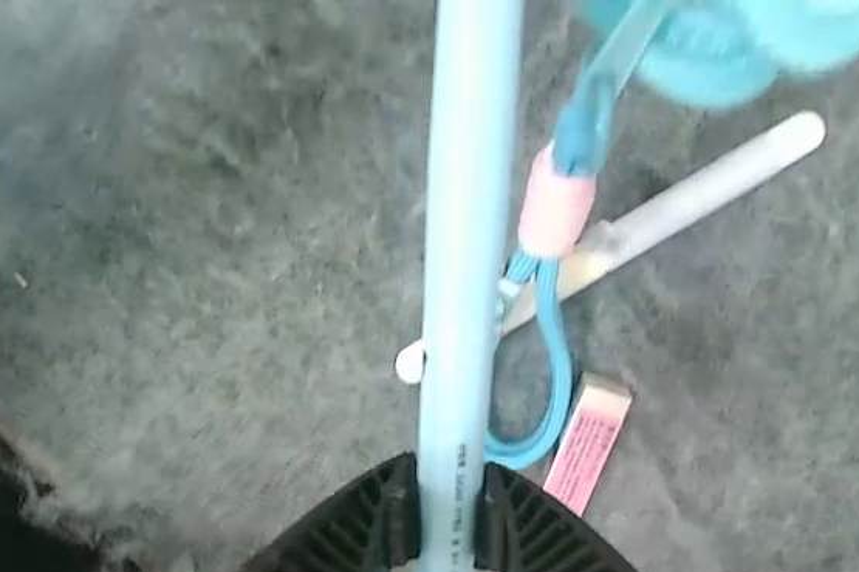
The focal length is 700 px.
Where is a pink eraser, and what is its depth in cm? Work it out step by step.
Position in the image: (601, 408)
Opposite edges: (564, 437), (609, 453)
Size in the image = √((609 − 564)² + (453 − 437)²) = 48 px
True size ≈ 1.6 cm
Distance from the camera = focal length × true size ÷ size in the image = 700 × 1.6 ÷ 48 = 23.3 cm
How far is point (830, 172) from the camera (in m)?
0.210
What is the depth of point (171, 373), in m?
0.229
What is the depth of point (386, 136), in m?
0.203
